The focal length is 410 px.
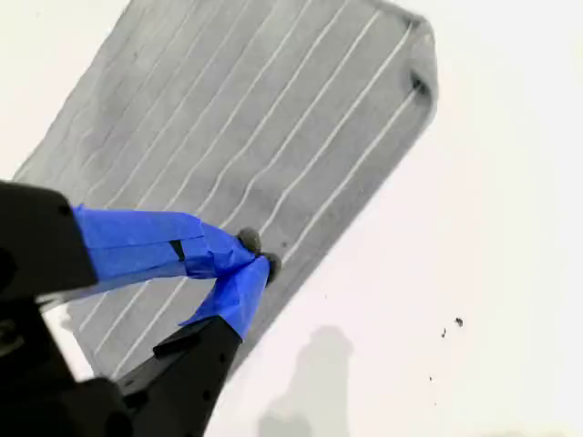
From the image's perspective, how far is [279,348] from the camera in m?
0.221

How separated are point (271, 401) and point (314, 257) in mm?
79

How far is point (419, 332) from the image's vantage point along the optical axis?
19.1 centimetres

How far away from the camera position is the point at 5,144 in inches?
14.96

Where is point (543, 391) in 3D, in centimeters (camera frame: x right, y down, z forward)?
(10.0, 6.9, 16.5)

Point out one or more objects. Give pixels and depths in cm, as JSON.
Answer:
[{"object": "towel", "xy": [255, 127], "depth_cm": 25.2}]

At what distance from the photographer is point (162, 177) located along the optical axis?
0.280 metres

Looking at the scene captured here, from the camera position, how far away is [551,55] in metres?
0.188

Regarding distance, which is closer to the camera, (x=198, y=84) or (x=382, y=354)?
(x=382, y=354)

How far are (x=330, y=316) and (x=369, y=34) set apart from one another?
6.12 inches

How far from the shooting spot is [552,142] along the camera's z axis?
18.2cm

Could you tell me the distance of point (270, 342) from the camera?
22.4cm

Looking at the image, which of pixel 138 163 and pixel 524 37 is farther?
pixel 138 163

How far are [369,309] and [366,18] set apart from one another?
0.522 ft

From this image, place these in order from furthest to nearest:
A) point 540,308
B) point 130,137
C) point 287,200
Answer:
point 130,137 → point 287,200 → point 540,308

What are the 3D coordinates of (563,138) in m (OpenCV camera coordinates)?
(0.117, -0.035, 0.180)

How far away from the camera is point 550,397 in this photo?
164 millimetres

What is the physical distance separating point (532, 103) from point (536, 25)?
39 mm
